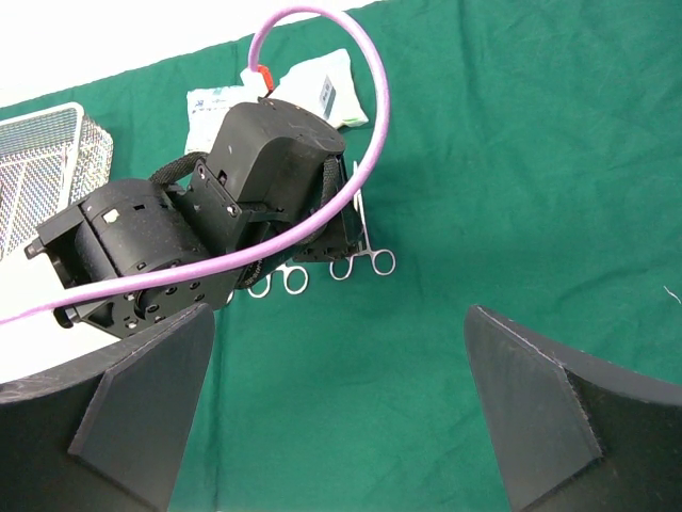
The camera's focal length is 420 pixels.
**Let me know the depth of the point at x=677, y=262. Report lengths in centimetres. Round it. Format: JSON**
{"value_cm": 37}

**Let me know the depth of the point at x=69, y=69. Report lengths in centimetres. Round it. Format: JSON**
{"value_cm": 69}

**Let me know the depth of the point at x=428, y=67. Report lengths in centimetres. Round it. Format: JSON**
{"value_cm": 49}

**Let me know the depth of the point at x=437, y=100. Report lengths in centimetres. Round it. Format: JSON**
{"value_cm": 48}

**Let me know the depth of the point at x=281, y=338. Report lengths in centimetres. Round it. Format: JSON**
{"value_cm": 45}

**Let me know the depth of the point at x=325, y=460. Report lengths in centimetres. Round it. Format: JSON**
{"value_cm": 40}

